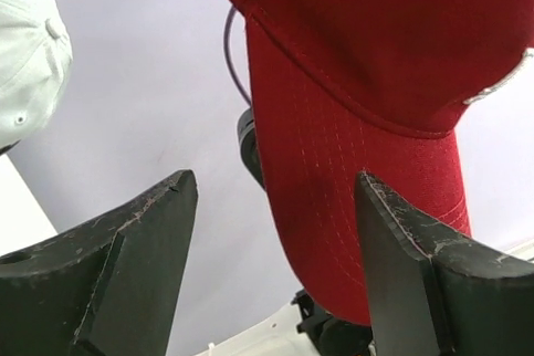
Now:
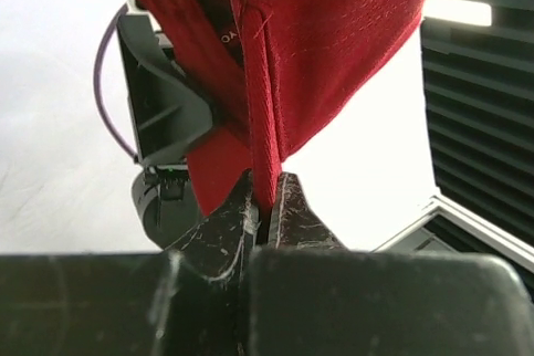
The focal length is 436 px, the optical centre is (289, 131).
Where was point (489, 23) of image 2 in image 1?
out of view
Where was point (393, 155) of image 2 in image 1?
[524, 171]
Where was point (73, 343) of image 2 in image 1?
on the gripper
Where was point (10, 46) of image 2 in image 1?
[173, 52]
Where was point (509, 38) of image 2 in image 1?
out of view
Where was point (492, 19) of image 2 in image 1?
out of view
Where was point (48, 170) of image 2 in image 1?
[193, 151]
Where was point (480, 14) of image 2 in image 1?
out of view
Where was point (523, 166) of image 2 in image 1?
out of view
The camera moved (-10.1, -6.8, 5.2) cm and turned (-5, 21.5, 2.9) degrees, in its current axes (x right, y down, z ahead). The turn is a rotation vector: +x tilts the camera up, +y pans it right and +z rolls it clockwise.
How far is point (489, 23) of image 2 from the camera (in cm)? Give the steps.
Same point in image 1: out of view, so can't triangulate
Estimated depth ≈ 208.2 cm
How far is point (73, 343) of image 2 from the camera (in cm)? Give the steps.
Same point in image 1: it moves with the camera, so can't triangulate
Estimated depth ≈ 3.0 cm
